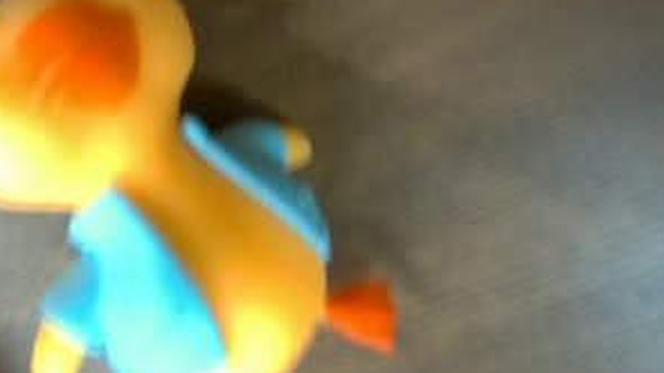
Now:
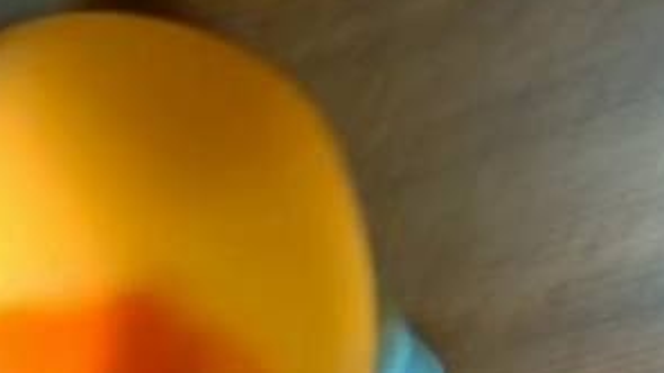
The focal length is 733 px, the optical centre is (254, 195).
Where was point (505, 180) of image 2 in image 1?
[286, 111]
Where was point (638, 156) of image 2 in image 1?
[353, 94]
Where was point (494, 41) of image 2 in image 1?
[268, 33]
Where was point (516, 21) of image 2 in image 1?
[278, 22]
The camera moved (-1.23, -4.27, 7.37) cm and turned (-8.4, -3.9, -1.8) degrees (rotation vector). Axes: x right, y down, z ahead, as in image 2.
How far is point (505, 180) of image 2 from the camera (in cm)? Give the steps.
Same point in image 1: (286, 111)
Lens distortion: small
Corrected for the turn = (286, 111) rotated by (8.4, 3.9, 1.8) degrees = (342, 1)
Parallax in y = 1 - 180 = -179 px
Pixels from centre = 1 - 195 = -194 px
Depth = (focal length * move down - pixels from centre * move ahead) / parallax = (733 * (-4.27) - (-194) * 7.37) / (-179) = (-3129.91 - (-1429.78)) / (-179) = -1700.13 / (-179) = 9.5 cm
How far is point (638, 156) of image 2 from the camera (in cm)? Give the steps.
Same point in image 1: (353, 94)
Lens distortion: small
Corrected for the turn = (353, 94) rotated by (8.4, 3.9, 1.8) degrees = (413, -16)
Parallax in x = 413 - 638 = -225 px
Pixels from centre = 413 - 254 = 159 px
Depth = (focal length * move right - pixels from centre * move ahead) / parallax = (733 * (-1.23) - 159 * 7.37) / (-225) = (-901.59 - 1171.83) / (-225) = -2073.42 / (-225) = 9.2 cm
